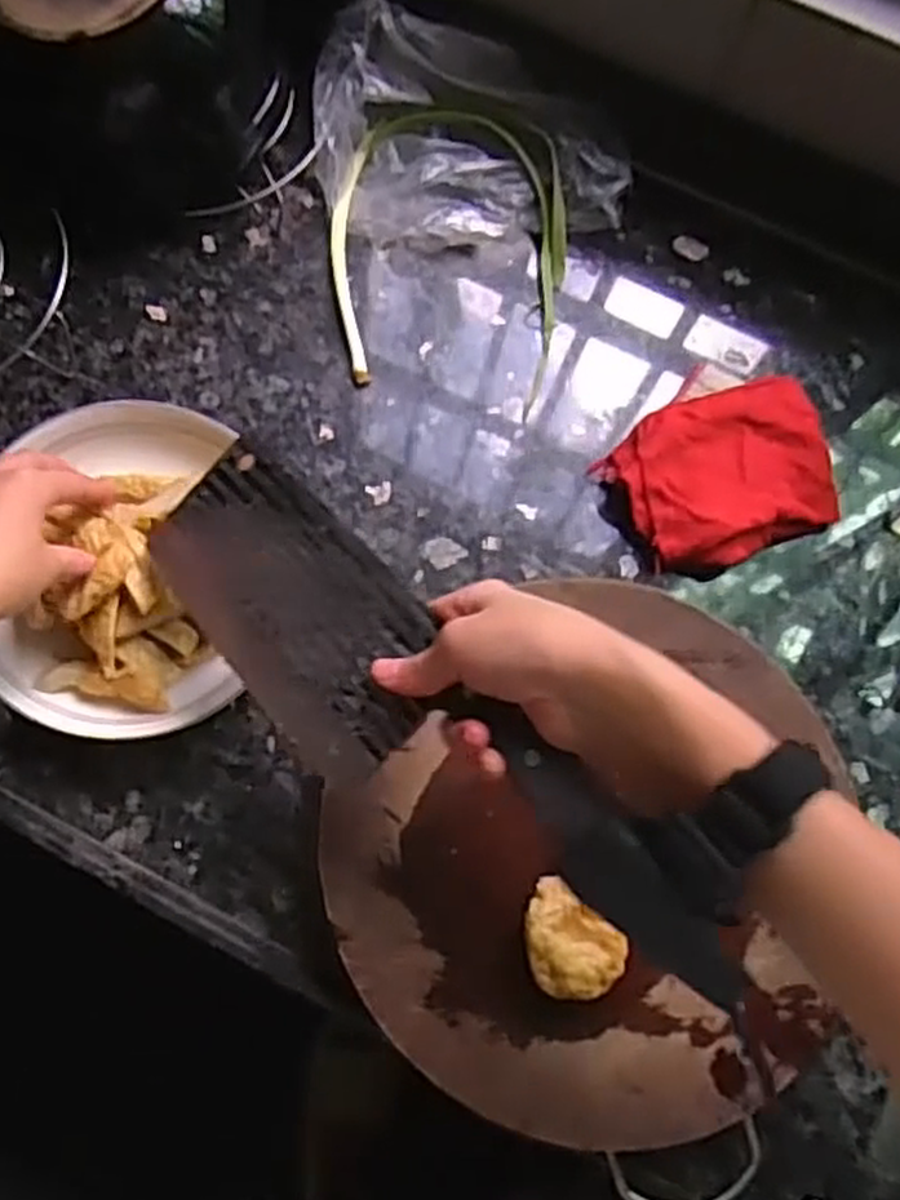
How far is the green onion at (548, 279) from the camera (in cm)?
65.0
